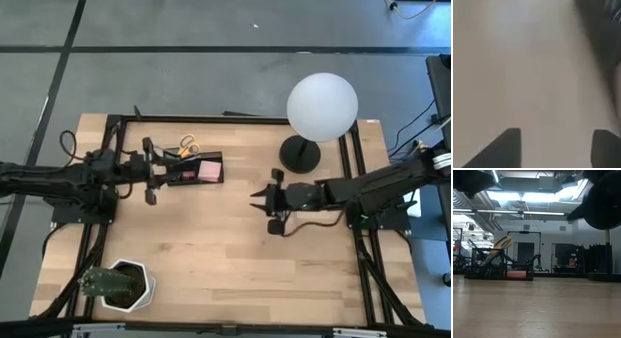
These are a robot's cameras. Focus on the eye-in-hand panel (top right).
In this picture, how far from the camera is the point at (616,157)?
85 millimeters or so.
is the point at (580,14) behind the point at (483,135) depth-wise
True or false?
True
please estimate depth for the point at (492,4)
374 millimeters.
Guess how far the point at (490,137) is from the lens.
276 millimeters.
